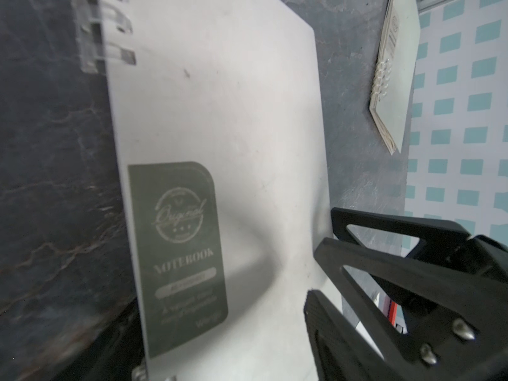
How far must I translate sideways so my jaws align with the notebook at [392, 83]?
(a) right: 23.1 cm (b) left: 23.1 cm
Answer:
a
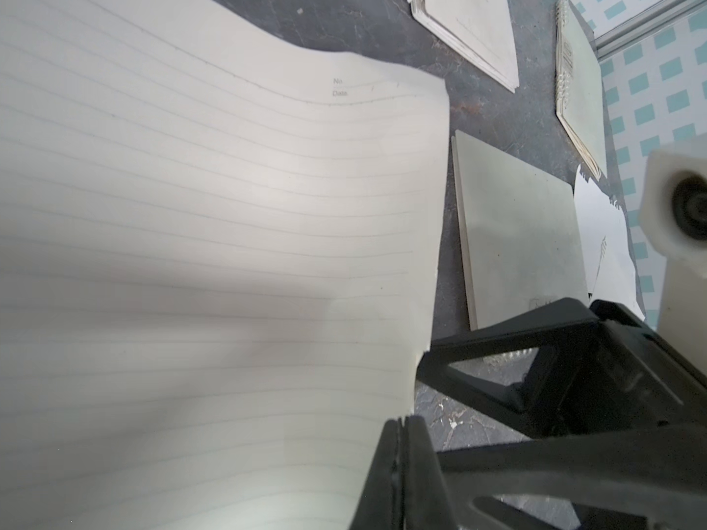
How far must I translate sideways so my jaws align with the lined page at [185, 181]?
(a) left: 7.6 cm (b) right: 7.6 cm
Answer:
a
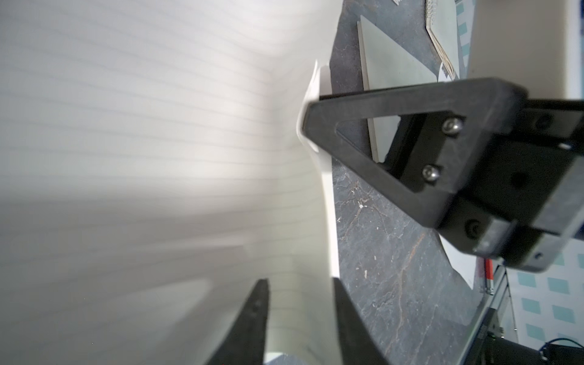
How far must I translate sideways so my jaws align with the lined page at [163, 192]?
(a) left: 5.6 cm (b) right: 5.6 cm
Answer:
a
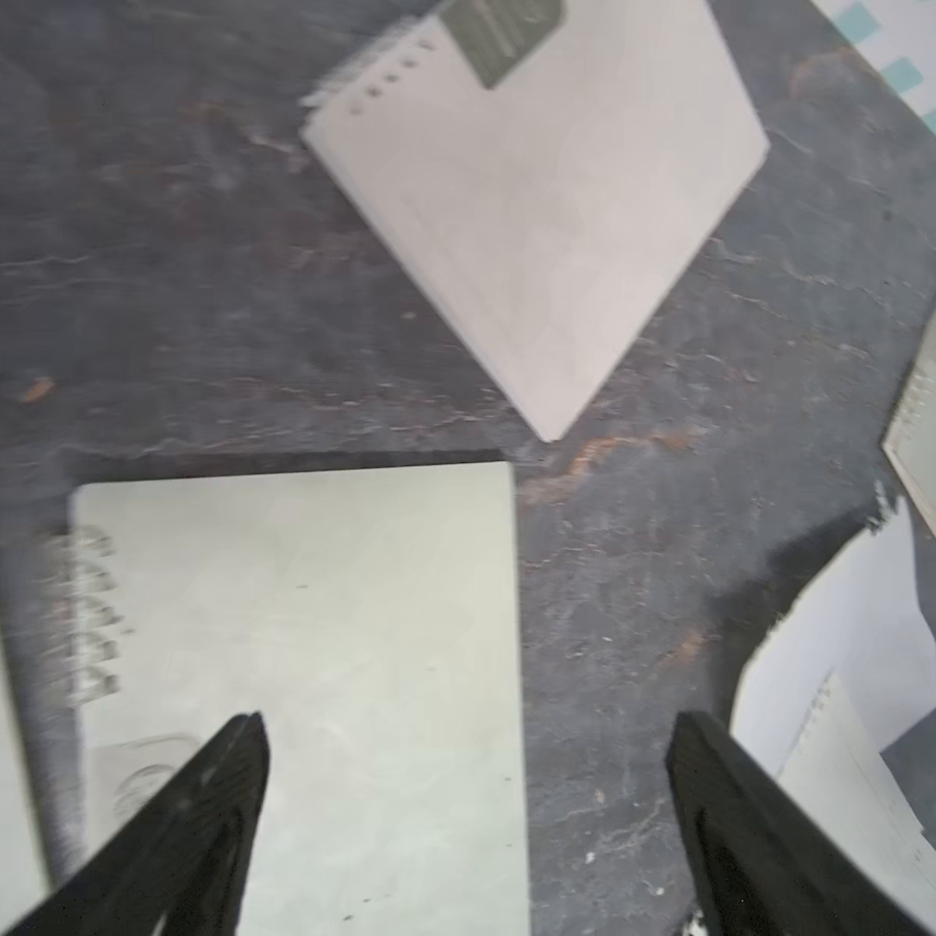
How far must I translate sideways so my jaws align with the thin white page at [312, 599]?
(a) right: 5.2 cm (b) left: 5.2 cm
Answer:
b
